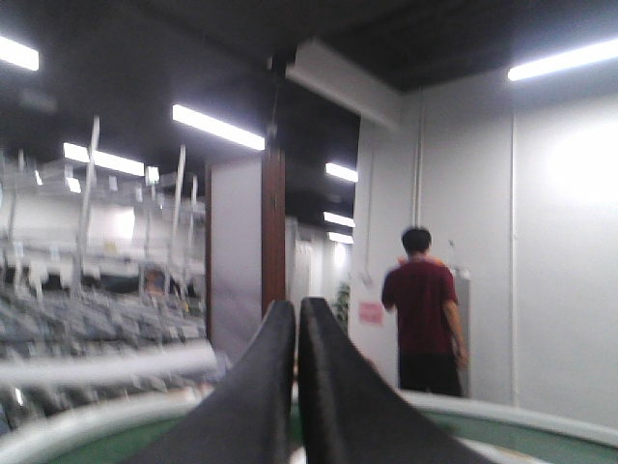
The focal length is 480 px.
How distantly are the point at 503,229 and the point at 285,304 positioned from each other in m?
3.909

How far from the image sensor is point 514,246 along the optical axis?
3.610 meters

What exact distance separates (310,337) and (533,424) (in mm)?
1694

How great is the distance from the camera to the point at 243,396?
75mm

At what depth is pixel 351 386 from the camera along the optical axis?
0.079 meters

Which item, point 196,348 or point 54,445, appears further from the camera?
point 196,348

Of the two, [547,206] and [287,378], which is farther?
[547,206]

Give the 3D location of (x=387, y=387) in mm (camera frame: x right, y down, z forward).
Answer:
(14, 28, 77)

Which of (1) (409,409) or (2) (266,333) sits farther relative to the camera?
(2) (266,333)

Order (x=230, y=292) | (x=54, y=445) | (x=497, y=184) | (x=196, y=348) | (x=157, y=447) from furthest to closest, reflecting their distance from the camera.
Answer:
(x=497, y=184) → (x=230, y=292) → (x=196, y=348) → (x=54, y=445) → (x=157, y=447)

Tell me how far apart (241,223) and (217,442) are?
2.123 meters

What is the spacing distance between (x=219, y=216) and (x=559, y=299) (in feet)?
8.188

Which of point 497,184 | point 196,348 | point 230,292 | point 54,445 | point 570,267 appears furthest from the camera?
point 497,184

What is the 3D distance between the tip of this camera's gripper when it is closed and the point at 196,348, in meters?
1.877

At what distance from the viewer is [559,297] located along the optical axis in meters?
3.349

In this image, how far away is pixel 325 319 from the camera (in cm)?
10.4

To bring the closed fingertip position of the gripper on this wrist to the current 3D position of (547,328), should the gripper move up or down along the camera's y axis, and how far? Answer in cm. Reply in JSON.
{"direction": "down", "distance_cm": 79.1}

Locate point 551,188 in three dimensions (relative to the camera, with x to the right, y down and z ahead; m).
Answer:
(1.842, -0.154, 3.498)

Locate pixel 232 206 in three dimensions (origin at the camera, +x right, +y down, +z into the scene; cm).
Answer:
(-30.4, -1.8, 223.1)

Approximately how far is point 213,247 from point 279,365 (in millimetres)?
2268

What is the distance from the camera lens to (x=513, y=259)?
3.600 meters

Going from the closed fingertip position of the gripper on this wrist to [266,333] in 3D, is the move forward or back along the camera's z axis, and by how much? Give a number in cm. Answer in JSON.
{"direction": "back", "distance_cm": 2.3}

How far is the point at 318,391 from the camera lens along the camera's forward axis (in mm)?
79

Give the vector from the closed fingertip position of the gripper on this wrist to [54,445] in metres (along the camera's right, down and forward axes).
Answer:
(-0.485, 0.439, 0.843)

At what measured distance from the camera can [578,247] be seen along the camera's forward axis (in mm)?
3322

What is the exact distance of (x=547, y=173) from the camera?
3.537 meters

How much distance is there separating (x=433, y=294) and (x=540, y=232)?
1083 mm
